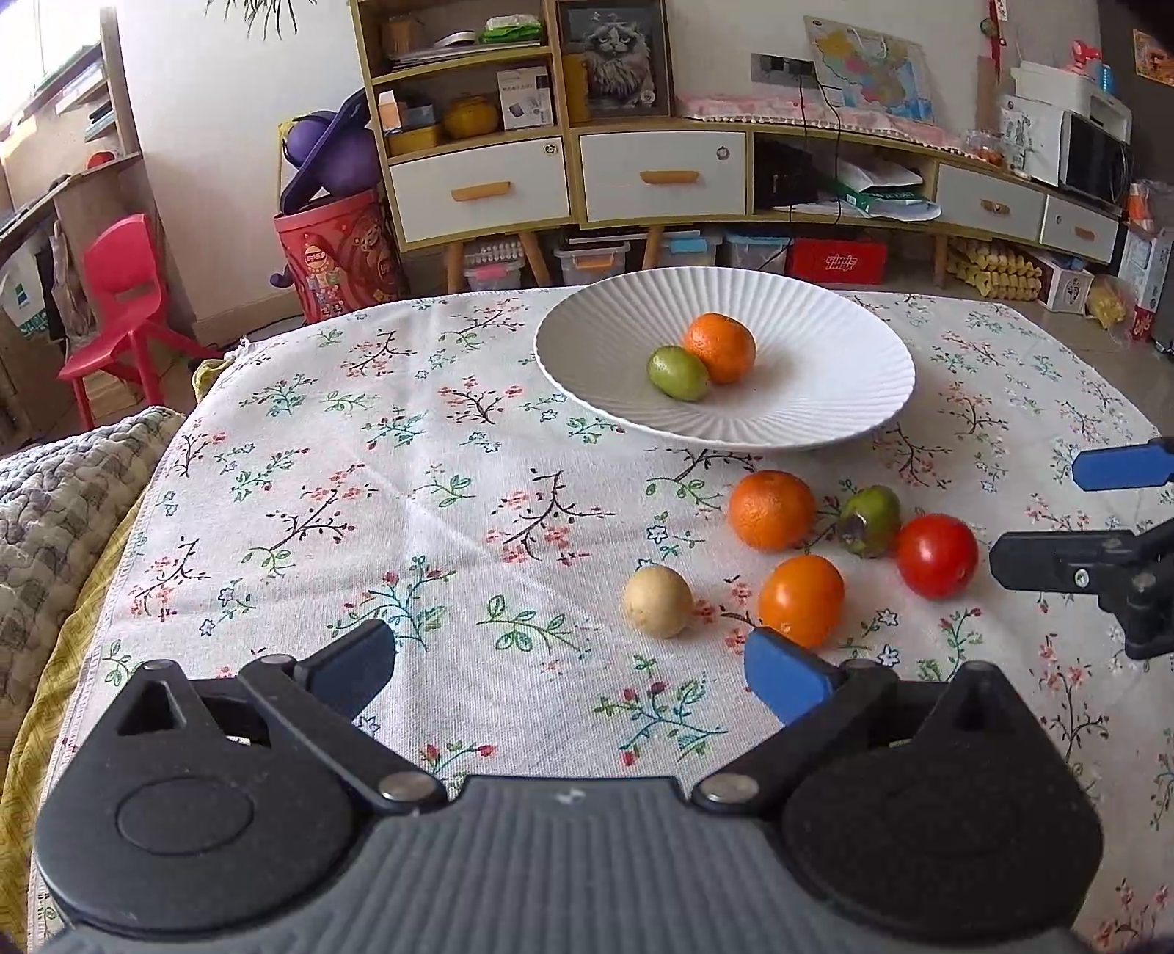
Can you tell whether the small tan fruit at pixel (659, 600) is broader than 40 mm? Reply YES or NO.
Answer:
NO
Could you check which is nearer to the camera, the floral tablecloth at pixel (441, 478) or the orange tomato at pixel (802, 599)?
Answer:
the orange tomato
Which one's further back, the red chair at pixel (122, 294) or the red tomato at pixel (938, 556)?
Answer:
the red chair
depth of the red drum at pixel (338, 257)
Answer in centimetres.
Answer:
roughly 105.5 cm
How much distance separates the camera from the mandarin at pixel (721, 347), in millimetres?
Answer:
roughly 290 mm
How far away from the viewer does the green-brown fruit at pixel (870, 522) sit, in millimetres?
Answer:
roughly 200 mm
